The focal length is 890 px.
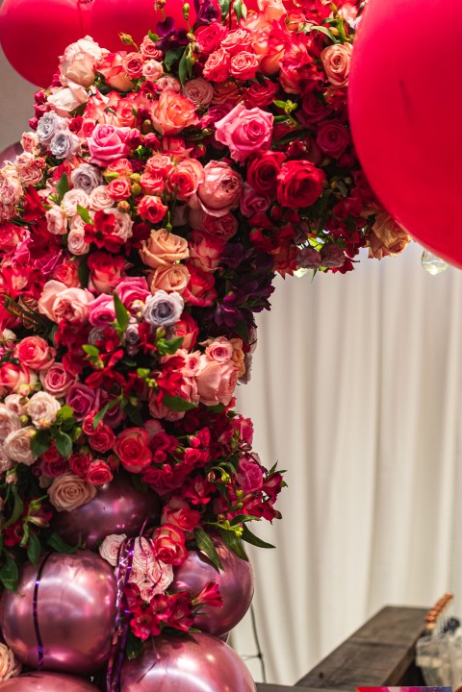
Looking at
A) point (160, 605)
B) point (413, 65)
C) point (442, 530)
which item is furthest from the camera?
point (442, 530)

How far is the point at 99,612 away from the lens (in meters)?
1.39

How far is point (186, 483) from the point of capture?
151cm

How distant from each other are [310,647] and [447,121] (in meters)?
4.08

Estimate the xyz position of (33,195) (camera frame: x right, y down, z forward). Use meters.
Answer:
(-0.34, -0.26, 1.56)

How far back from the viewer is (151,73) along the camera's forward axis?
1580 millimetres

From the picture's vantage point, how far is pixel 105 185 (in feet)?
4.96

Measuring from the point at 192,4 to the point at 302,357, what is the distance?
11.0 feet

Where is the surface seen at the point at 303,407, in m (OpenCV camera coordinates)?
(0.40, 0.34, 4.88)

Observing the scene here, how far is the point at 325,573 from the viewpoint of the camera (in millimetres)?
4712

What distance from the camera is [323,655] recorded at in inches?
185

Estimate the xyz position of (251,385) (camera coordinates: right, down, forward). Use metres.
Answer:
(0.12, 0.23, 5.02)

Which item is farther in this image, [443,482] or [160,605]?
[443,482]

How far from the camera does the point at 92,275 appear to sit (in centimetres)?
149

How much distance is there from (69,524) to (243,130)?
703 millimetres

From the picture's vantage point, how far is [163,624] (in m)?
1.40

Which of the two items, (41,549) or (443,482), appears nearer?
(41,549)

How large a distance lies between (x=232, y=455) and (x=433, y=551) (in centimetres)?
321

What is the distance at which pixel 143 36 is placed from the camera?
1.70 metres

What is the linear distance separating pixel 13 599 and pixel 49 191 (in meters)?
0.70

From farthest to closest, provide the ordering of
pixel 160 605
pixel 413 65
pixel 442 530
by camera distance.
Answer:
pixel 442 530 > pixel 160 605 > pixel 413 65

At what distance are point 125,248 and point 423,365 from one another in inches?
132

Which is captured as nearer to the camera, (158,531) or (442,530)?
(158,531)
